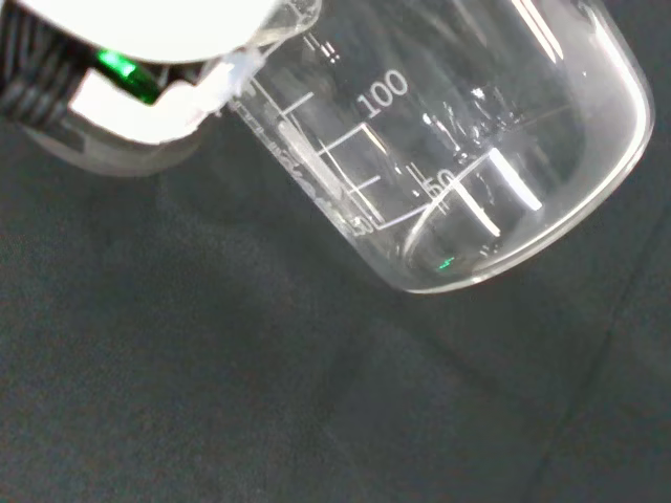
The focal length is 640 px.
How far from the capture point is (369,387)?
0.285 meters

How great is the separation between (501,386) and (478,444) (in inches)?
1.19

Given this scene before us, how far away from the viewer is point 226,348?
0.260 m

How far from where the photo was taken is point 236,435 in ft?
0.858

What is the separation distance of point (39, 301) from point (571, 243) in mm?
248

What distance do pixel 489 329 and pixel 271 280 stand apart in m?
0.113

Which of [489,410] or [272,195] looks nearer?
[272,195]

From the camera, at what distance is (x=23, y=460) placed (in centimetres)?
23.1

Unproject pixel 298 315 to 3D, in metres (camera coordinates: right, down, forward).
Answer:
(-0.017, 0.027, 0.272)

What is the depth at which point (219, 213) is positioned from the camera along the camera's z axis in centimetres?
25.9

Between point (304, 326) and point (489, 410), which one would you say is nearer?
point (304, 326)

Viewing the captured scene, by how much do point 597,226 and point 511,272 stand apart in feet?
0.193

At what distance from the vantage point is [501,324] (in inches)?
12.33

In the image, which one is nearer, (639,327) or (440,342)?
(440,342)

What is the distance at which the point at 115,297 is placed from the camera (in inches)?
9.60

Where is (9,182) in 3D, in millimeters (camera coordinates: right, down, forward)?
(-117, -25, 230)

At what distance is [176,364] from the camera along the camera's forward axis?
25.3 centimetres

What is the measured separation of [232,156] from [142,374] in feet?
0.305

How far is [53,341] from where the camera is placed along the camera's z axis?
0.236m

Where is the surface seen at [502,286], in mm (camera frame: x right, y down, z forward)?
(80, 17, 314)

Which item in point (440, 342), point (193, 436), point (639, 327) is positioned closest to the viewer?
point (193, 436)

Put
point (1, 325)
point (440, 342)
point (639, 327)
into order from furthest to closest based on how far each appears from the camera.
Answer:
1. point (639, 327)
2. point (440, 342)
3. point (1, 325)

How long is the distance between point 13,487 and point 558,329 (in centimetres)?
25.1
